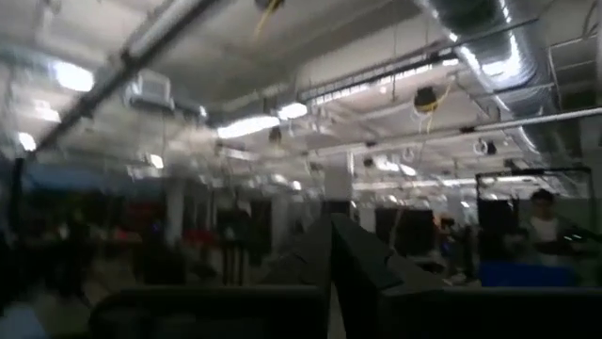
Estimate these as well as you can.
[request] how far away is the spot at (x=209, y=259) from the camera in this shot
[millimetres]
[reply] Close to 4833 millimetres.
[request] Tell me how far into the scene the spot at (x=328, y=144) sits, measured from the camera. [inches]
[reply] 222.9 inches from the camera.
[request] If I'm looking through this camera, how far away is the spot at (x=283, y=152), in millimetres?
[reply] Looks like 5694 millimetres.
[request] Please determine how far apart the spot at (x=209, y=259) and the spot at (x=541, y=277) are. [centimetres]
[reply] roughly 419.7 centimetres
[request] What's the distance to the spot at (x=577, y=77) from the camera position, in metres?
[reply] It's roughly 3.470 metres from the lens.
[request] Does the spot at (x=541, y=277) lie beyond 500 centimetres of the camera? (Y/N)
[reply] N
